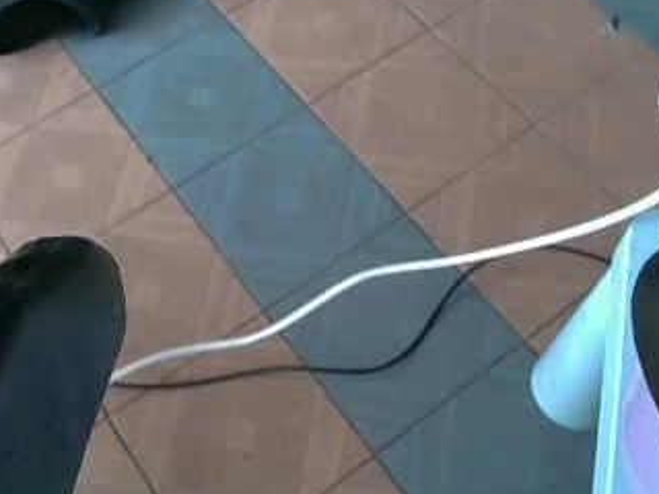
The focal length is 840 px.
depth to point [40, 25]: 1.10 m
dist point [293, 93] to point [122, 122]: 0.21 m
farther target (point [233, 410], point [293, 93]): point [293, 93]
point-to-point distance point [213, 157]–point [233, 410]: 0.31 m
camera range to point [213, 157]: 1.00 m
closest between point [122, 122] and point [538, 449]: point [538, 449]
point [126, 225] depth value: 0.98 m
